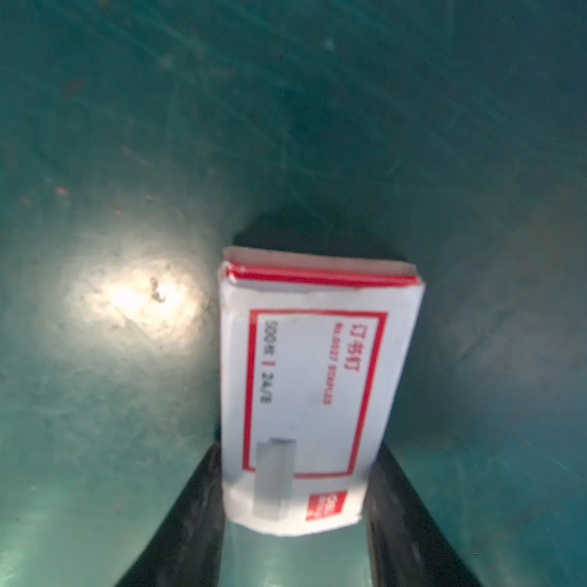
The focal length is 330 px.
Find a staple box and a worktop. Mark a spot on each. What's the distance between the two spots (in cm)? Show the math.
Staple box: pixel (313, 387), depth ~ 7.1 cm
Worktop: pixel (552, 203), depth ~ 6.3 cm
Offset in the image plane ~ 5.8 cm
Depth offset = 7.1 - 6.3 = 0.8 cm
Straight-line distance = sqrt(offset in the image plane**2 + depth offset**2) = sqrt(5.8**2 + 0.8**2) = 5.9 cm
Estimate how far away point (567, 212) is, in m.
0.064
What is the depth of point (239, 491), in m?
0.081
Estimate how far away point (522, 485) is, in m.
0.097
